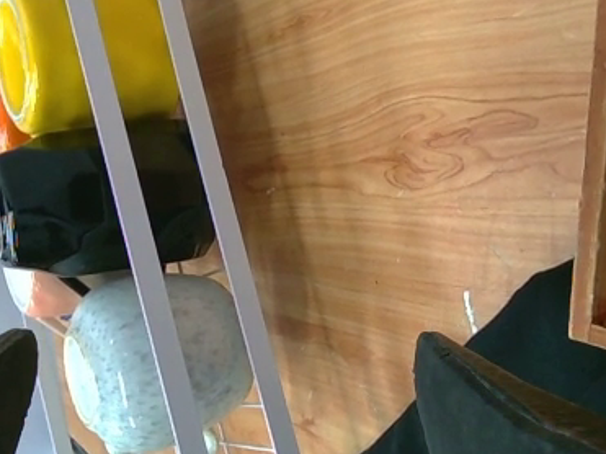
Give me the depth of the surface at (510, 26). roughly 0.252 meters
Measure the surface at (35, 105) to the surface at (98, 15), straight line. roughly 0.060 meters
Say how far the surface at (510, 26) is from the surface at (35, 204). roughly 0.223 meters
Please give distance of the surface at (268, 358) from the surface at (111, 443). roughly 0.094 meters
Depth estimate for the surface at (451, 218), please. roughly 0.286 meters
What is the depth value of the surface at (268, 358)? roughly 0.333 meters
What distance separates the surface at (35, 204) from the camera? roughly 0.299 meters
